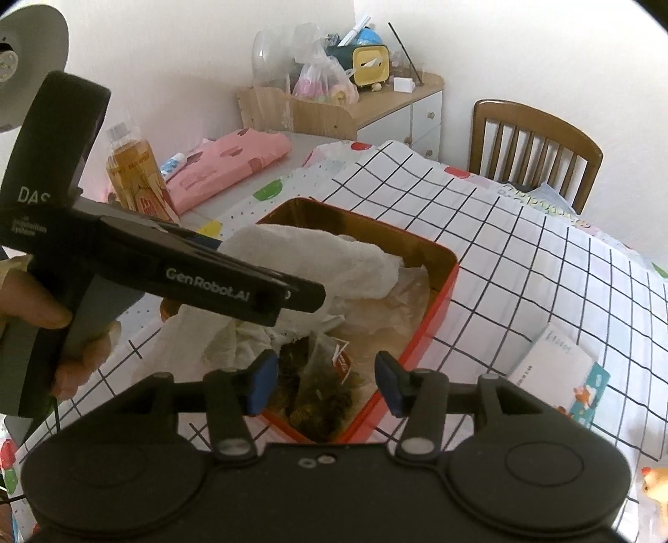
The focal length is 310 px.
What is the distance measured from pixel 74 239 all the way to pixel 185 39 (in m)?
0.699

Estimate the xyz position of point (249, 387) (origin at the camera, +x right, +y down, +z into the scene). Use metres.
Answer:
(-0.023, 0.030, 0.086)

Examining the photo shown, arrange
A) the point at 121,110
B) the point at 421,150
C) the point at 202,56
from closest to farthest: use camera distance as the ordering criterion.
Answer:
the point at 121,110, the point at 202,56, the point at 421,150

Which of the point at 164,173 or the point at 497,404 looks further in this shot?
the point at 164,173

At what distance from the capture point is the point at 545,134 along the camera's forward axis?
2.232ft

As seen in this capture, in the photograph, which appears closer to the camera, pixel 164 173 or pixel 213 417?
pixel 213 417

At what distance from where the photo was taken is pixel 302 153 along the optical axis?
52.7 centimetres

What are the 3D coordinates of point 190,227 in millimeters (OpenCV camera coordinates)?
(-197, -83, 410)

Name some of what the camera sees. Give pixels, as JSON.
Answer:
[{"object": "red tin", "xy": [443, 288]}]

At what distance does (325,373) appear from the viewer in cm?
20.0

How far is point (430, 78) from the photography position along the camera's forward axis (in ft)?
2.775

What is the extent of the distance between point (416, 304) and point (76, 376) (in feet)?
0.785

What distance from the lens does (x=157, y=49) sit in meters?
0.447

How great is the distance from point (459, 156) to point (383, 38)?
524mm

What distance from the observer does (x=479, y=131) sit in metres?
0.847

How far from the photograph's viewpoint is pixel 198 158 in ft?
1.900

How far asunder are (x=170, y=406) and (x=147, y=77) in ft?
2.318

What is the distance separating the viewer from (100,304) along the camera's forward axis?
4.78 inches
